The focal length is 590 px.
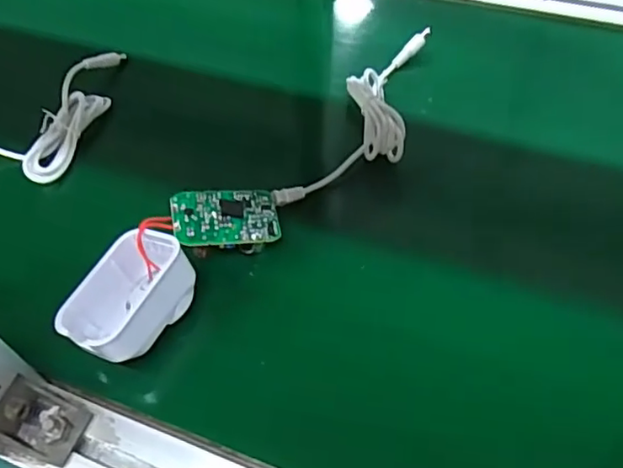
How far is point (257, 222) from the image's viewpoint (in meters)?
0.349

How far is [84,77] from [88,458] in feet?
0.938

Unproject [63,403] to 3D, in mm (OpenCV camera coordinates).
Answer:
(-126, 86, 301)

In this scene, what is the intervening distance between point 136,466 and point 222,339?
0.307 feet

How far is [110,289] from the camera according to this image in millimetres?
333

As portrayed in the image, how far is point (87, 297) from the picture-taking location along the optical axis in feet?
1.053

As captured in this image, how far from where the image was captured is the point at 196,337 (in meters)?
0.355

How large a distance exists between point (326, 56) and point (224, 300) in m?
0.315

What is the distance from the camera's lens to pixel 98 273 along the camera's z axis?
324mm

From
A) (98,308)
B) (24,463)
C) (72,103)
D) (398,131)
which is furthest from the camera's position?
(72,103)

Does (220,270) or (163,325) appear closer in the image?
(163,325)

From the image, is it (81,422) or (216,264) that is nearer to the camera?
(81,422)

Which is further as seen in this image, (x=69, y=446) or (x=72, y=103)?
(x=72, y=103)

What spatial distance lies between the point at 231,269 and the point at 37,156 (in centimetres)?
16.0

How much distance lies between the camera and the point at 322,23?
0.571 m

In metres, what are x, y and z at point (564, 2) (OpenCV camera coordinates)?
(0.211, -0.193, 0.496)

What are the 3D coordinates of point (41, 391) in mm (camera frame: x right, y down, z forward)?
(-134, 78, 295)

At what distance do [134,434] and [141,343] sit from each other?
45 mm

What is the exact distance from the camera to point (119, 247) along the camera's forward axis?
1.089ft

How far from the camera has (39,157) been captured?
40.1 centimetres

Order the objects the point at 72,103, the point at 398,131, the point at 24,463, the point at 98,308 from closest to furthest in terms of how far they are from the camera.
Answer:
the point at 24,463
the point at 98,308
the point at 398,131
the point at 72,103

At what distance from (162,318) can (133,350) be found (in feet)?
0.072

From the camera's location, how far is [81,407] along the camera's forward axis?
300mm
